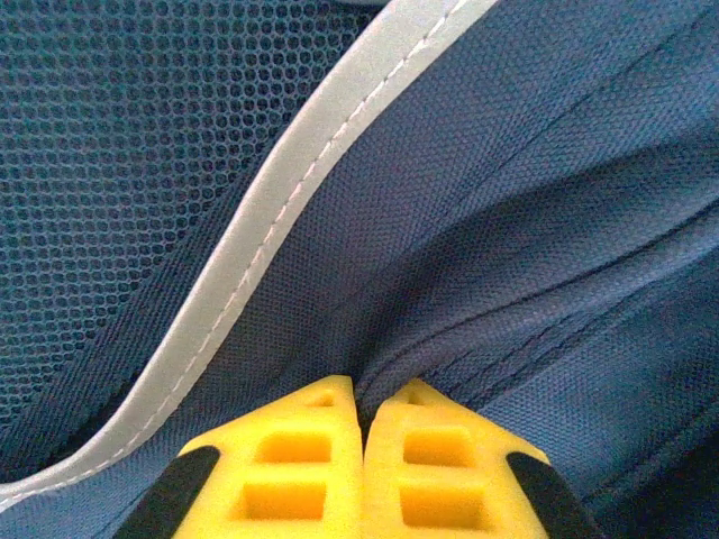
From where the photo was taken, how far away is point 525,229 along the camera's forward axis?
0.288 feet

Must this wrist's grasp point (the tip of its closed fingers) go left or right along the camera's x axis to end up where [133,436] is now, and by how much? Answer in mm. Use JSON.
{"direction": "left", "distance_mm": 52}

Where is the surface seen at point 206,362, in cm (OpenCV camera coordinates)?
(-3.3, 2.1, 9.7)

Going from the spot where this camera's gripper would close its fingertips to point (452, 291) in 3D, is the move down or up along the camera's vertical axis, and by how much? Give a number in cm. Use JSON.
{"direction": "up", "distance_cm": 2.5}

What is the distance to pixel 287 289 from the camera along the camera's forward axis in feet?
0.311

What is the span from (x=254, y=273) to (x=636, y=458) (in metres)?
0.101

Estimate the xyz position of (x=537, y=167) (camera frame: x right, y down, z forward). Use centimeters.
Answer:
(3.5, -2.0, 8.5)

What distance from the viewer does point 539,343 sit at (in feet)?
0.311

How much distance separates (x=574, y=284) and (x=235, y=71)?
78 mm

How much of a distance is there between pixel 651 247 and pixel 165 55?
10.1cm

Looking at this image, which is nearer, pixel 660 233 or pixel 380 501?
pixel 380 501

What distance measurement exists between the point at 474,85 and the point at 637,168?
0.037m

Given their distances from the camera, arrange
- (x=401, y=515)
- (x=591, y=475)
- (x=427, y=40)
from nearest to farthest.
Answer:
(x=401, y=515) < (x=427, y=40) < (x=591, y=475)

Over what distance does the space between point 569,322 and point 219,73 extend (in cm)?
8.9

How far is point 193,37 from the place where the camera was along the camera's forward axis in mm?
83

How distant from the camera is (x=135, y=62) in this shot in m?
0.084

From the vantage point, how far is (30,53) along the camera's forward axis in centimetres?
8.1

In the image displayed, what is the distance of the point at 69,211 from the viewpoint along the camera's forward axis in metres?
0.090

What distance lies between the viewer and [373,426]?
72 millimetres

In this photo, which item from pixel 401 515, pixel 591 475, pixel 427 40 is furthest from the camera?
pixel 591 475

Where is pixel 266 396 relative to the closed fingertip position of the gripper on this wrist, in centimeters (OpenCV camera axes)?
(-2.2, 0.0, 0.7)

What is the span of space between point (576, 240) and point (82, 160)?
10.0 centimetres

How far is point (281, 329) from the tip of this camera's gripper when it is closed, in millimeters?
24

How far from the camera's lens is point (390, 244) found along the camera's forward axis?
0.090 m

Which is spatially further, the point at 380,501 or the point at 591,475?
the point at 591,475

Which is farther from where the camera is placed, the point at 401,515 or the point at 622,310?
the point at 622,310

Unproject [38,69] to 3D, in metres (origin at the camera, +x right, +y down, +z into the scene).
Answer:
(-0.061, -0.038, 0.082)
